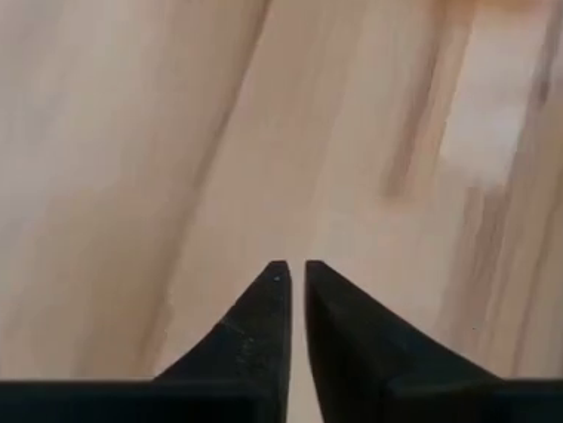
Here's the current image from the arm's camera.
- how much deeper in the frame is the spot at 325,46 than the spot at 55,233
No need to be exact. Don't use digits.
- four centimetres
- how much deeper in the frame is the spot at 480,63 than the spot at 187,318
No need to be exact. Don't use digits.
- six centimetres
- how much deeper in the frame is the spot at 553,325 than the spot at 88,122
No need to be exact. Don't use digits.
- eight centimetres
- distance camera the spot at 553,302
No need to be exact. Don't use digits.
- twenty-four centimetres
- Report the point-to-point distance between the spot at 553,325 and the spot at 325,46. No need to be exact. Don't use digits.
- seventeen centimetres
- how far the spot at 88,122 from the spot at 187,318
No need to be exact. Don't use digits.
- seven centimetres
